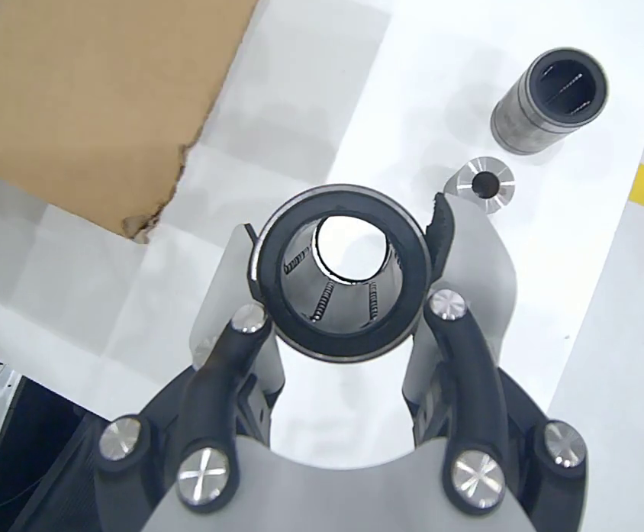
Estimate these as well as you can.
What is the depth value of the point at <267, 373>?
Answer: About 0.097 meters.
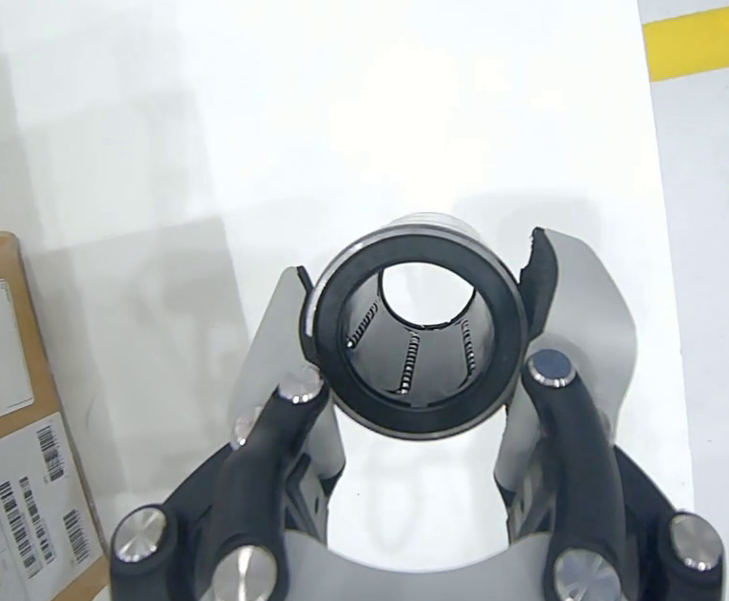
What is the depth value of the point at <662, 204>?
Answer: About 0.194 meters.
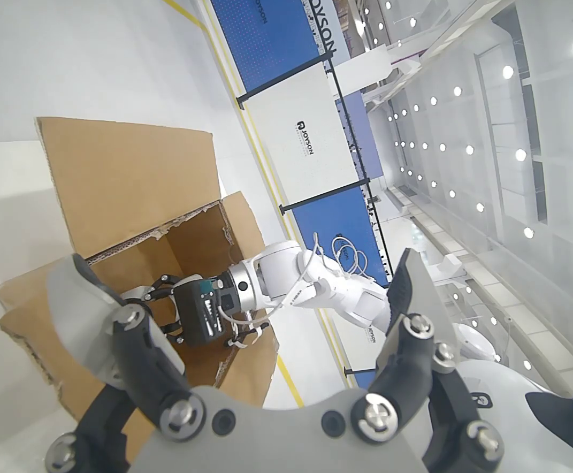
What is the depth value of the point at <227, 17>?
Answer: About 2.717 meters.
